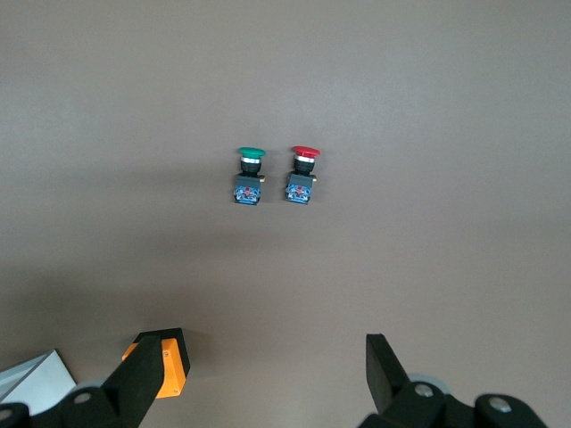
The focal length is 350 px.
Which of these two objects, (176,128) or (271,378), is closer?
(176,128)

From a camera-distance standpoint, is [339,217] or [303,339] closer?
[339,217]

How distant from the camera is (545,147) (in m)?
0.505

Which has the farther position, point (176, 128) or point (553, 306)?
point (553, 306)

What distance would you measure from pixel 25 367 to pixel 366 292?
558 millimetres

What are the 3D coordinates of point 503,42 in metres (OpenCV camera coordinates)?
(0.298, -0.239, 0.472)

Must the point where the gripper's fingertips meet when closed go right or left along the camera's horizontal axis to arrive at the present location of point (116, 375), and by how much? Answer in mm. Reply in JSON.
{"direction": "left", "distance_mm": 48}

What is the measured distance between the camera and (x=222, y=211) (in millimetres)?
519

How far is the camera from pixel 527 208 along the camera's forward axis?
20.65 inches

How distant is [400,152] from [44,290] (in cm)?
59.0

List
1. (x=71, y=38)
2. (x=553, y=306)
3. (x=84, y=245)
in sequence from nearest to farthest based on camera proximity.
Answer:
(x=71, y=38) < (x=84, y=245) < (x=553, y=306)

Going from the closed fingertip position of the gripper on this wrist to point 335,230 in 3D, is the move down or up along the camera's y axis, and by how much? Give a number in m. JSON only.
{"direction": "up", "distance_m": 0.037}

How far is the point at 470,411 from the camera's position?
3.94 inches

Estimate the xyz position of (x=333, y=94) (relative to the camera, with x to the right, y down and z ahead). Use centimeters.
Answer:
(6.4, -17.0, 48.5)

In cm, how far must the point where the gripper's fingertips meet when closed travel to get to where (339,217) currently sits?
37.5

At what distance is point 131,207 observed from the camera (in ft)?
1.691

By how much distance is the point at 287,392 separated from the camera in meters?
0.591

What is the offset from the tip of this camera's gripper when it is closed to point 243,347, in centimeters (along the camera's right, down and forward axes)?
(-6.3, 15.9, 40.6)

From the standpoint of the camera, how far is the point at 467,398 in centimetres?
59.9

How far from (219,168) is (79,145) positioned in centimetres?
20.4

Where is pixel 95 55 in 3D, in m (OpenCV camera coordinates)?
(-0.264, -0.219, 0.468)

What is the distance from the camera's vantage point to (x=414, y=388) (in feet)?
0.345

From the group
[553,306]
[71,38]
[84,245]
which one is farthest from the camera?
[553,306]

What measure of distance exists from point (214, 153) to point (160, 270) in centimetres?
20.2

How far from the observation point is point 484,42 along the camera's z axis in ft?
1.548

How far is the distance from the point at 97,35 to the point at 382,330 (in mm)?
608

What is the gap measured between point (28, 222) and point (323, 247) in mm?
450
